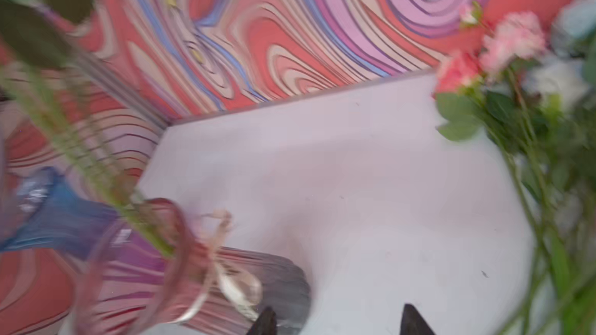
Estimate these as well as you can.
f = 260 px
fingertip-to-pink rose at [457, 74] distance (centimeters) ... 37.8
